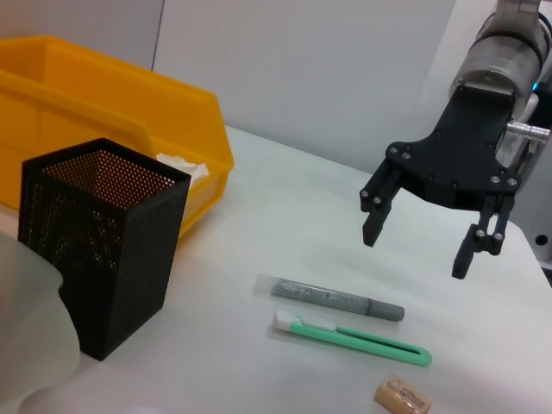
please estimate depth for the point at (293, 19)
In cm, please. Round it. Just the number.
76
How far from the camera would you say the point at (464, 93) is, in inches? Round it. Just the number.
16
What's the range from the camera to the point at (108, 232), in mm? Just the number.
291
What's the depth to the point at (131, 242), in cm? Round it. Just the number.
30
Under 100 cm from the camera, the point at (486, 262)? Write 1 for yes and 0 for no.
1
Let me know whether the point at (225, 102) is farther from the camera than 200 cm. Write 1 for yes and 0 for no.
0
